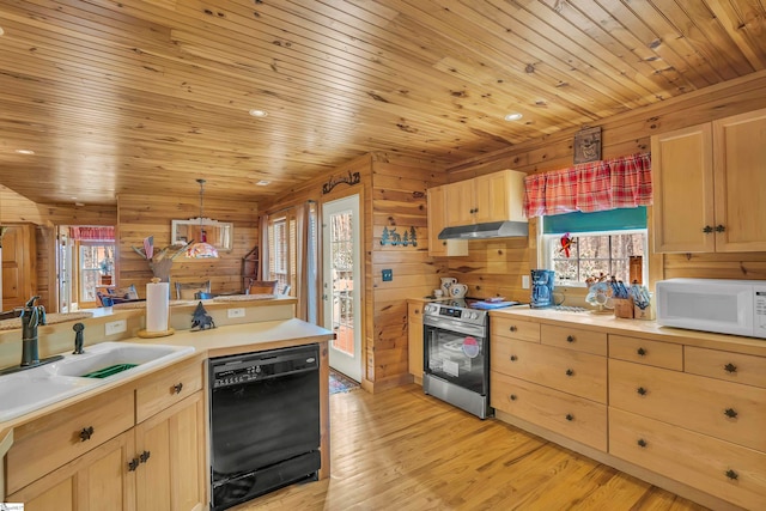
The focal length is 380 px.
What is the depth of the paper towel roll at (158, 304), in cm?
224.2
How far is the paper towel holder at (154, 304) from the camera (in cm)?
222.3
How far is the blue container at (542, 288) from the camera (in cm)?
322.9
